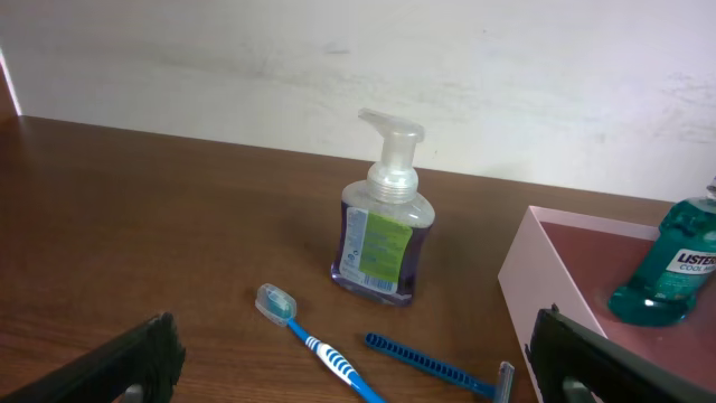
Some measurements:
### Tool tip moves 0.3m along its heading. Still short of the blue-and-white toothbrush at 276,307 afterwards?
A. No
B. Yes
A

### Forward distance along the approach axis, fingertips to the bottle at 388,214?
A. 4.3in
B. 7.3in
B

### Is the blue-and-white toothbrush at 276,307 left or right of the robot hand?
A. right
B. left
B

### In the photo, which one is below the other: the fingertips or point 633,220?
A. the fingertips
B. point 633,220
A

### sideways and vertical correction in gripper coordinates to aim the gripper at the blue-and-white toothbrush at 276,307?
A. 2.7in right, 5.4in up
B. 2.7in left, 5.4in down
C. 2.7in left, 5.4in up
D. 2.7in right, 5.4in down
B

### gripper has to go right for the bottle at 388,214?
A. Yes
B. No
A

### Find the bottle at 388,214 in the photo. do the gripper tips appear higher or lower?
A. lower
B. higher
A

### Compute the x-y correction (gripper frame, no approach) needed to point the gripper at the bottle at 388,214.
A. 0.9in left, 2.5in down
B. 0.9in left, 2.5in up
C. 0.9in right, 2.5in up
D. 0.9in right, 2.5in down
D

